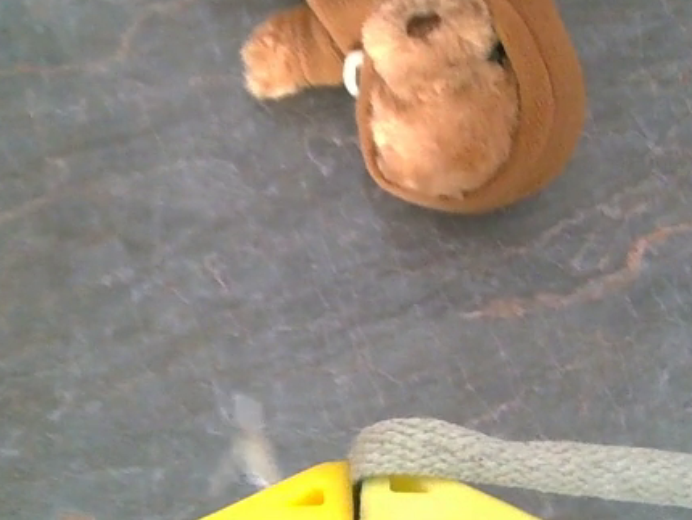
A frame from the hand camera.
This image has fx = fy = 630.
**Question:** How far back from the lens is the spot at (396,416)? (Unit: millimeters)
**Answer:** It's 318 millimeters away.

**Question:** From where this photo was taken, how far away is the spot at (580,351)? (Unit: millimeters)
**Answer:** Around 321 millimeters.

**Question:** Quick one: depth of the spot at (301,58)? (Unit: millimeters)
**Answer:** 347 millimeters or so.

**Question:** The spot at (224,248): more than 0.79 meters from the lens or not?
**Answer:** no

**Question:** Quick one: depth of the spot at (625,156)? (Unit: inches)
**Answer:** 13.9 inches.

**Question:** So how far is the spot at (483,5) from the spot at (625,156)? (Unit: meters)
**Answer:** Just about 0.138 meters.

